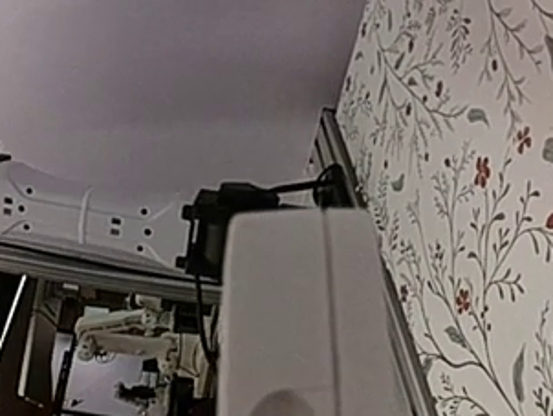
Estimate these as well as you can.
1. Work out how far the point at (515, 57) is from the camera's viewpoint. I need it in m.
The camera is 0.328 m from the point at (515, 57).
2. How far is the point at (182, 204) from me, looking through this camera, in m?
Maybe 0.551 m.
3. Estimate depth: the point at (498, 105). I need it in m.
Somewhere near 0.343 m.
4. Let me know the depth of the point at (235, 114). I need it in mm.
The point at (235, 114) sits about 764 mm away.
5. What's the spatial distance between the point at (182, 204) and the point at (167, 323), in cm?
I'd say 97.8 cm.
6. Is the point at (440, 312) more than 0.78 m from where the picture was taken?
nope
